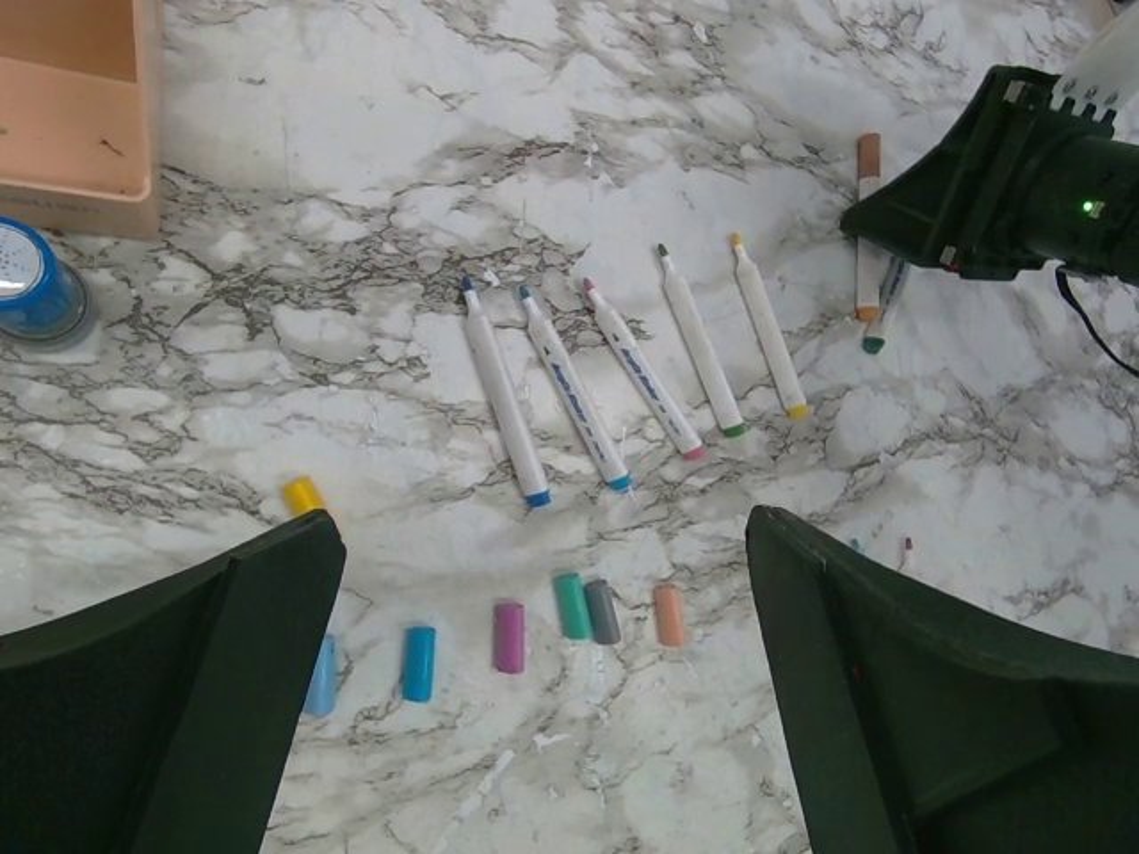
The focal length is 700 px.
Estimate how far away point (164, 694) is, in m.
0.09
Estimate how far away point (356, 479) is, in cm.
30.1
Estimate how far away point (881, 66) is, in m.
0.47
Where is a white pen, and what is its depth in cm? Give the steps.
Pixel: (481, 333)
Endpoints: (462, 288), (542, 504)
Span in the image = √((542 − 462)² + (504 − 288)²) = 230 px
Physical span ≈ 10.7 cm
Distance = focal length × physical span ÷ span in the image = 700 × 10.7 ÷ 230 = 32.6 cm
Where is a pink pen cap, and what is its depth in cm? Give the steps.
Pixel: (508, 612)
Endpoints: (508, 602), (508, 673)
Span in the image = 673 − 602 = 71 px
Physical span ≈ 3.2 cm
Distance = focal length × physical span ÷ span in the image = 700 × 3.2 ÷ 71 = 31.5 cm
